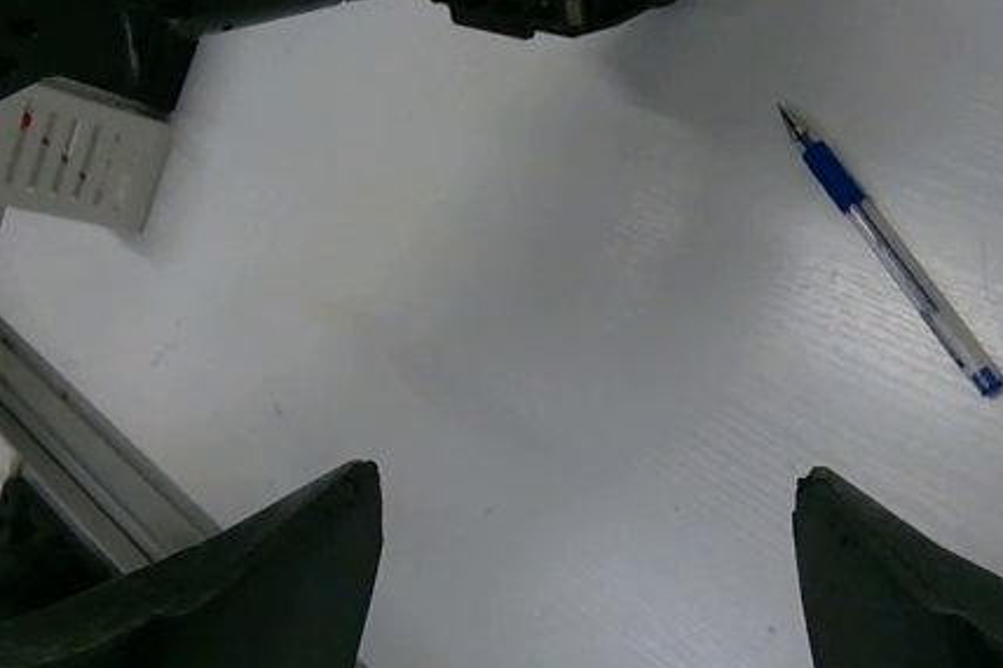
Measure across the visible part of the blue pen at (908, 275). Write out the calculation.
Actual size ~ 13.8 cm
Edges: (779, 106), (1000, 395)
Size in the image = sqrt((1000 - 779)**2 + (395 - 106)**2) = 364 px
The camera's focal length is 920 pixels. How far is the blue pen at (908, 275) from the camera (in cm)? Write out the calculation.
Distance from the camera = focal length * actual size / size in the image = 920 * 13.8 / 364 = 34.9 cm
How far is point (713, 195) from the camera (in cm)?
37.6
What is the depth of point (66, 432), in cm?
65.0
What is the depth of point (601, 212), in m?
0.405
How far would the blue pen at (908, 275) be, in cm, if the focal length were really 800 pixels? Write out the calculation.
Distance from the camera = focal length * actual size / size in the image = 800 * 13.8 / 364 = 30.3 cm
